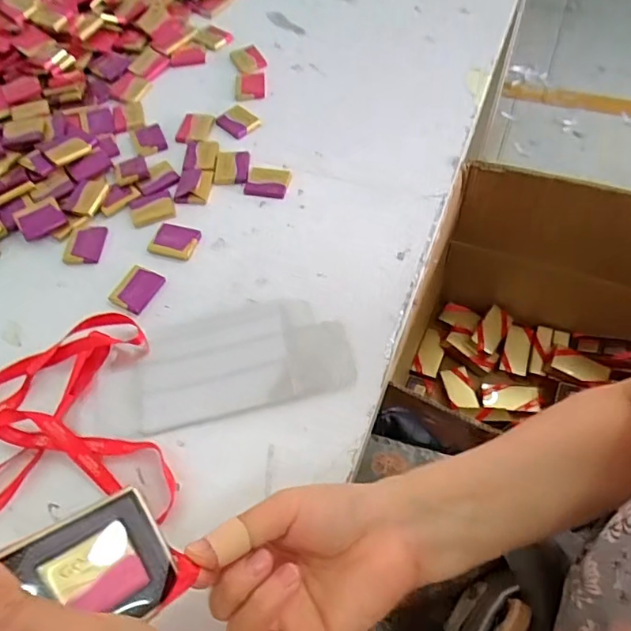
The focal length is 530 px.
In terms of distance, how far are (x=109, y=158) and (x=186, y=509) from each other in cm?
36.7

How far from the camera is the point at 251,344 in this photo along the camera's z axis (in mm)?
412

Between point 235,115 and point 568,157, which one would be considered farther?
point 568,157

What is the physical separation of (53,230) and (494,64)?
497 mm

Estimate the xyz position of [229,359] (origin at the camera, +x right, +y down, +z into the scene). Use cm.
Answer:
(-6.6, 3.4, 40.8)

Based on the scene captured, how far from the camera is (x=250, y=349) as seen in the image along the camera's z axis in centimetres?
41.0

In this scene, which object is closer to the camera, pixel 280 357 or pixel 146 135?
pixel 280 357

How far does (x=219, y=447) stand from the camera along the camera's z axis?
0.37 metres

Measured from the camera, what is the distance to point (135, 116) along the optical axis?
57.8cm

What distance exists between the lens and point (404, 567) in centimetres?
26.6

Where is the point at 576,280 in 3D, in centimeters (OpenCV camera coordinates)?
(51.4, -6.9, 103.7)

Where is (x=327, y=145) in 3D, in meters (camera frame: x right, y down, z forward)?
(0.012, -0.172, 0.532)

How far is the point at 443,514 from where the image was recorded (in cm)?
28.7

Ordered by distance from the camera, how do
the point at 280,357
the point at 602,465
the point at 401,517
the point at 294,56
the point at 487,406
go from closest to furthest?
the point at 401,517
the point at 602,465
the point at 280,357
the point at 294,56
the point at 487,406

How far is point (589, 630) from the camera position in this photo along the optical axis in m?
0.29

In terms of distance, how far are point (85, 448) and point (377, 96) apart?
17.81 inches

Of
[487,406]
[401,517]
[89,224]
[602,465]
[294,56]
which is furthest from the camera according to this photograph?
[487,406]

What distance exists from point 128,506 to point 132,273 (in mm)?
249

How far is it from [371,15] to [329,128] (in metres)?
0.20

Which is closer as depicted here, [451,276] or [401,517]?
[401,517]

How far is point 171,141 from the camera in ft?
1.81

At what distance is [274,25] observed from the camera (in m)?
0.65

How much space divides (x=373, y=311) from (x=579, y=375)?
33.23 inches
